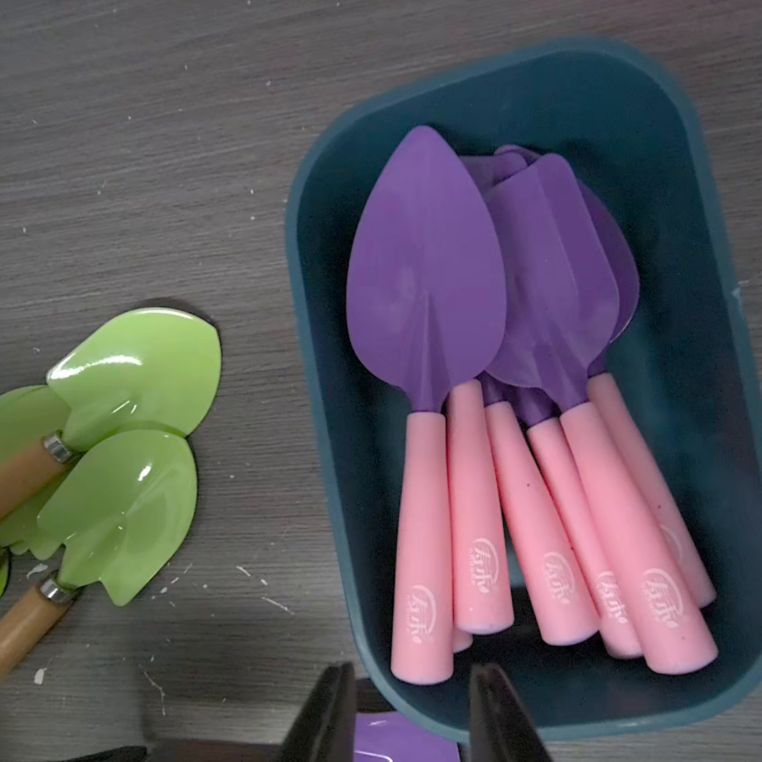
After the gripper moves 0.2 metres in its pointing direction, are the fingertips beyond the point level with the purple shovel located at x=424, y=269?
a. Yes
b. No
a. Yes
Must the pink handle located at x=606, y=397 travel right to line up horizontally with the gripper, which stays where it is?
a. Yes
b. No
b. No
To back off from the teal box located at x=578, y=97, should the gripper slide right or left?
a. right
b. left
b. left
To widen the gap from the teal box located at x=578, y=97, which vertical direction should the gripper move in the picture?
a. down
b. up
a. down
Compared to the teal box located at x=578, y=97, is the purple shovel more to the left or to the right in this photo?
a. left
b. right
a. left
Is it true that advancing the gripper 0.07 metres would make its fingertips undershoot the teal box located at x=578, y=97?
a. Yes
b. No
a. Yes
